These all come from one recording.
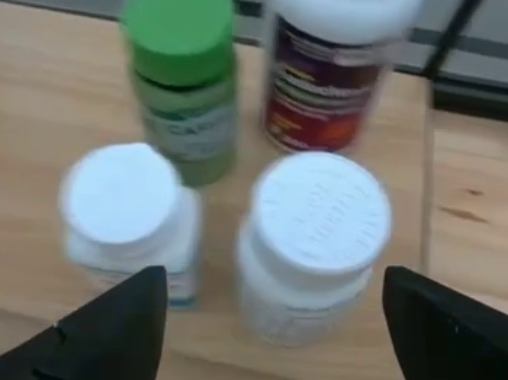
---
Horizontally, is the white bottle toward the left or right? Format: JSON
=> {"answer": "left"}
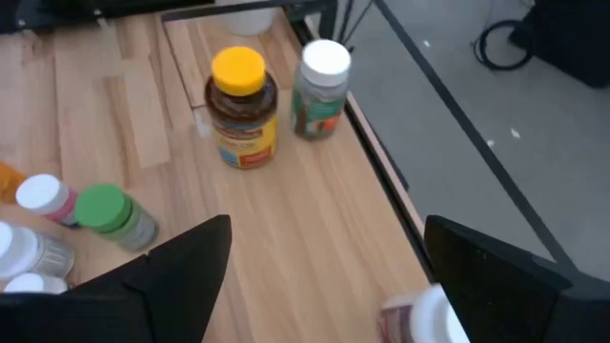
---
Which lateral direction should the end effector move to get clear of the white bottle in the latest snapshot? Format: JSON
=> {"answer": "right"}
